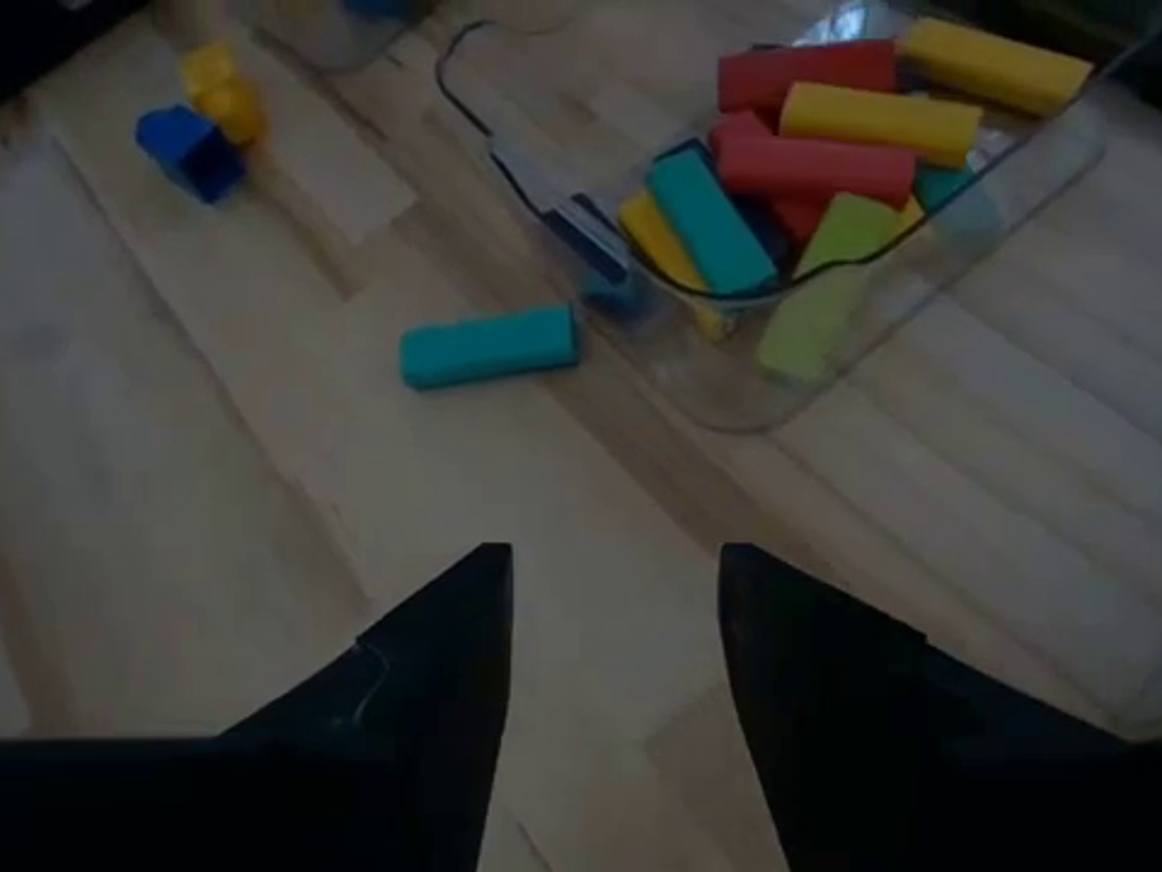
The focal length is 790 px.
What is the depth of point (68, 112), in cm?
50.6
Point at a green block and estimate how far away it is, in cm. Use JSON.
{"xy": [807, 330], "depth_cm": 29.9}
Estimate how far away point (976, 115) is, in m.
0.31
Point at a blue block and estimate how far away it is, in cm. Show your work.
Pixel: (478, 350)
Opposite edges: (399, 362), (574, 334)
Apparent size = √((574 − 399)² + (362 − 334)²) = 177 px
True size ≈ 7.7 cm
Distance from the camera = focal length × true size ÷ apparent size = 790 × 7.7 ÷ 177 = 34.4 cm
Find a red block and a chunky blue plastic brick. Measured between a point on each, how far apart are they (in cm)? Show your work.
Red block: pixel (848, 64), depth ≈ 34.1 cm
Chunky blue plastic brick: pixel (720, 241), depth ≈ 31.0 cm
Offset in the image plane ≈ 10.6 cm
Depth offset = 34.1 − 31.0 = 3.1 cm
Distance = √(offset in the image plane² + depth offset²) = √(10.6² + 3.1²) = 11.0 cm
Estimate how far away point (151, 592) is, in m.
0.34
